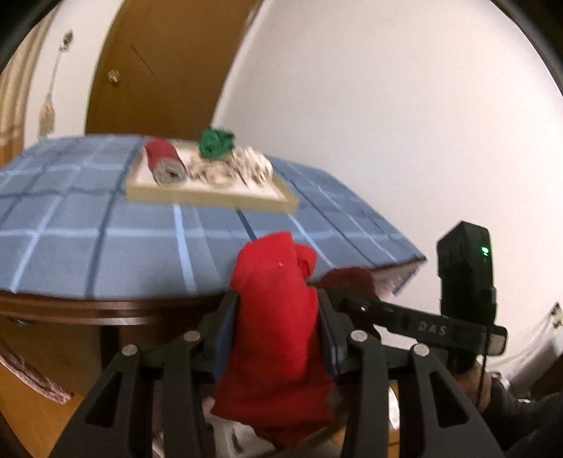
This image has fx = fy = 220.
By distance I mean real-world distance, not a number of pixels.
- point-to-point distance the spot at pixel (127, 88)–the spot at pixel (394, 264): 1.441 m
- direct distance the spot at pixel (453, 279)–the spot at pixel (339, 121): 0.907 m
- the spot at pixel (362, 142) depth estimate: 0.792 m
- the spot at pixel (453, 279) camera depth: 0.147 m
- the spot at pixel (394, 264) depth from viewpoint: 0.397 m
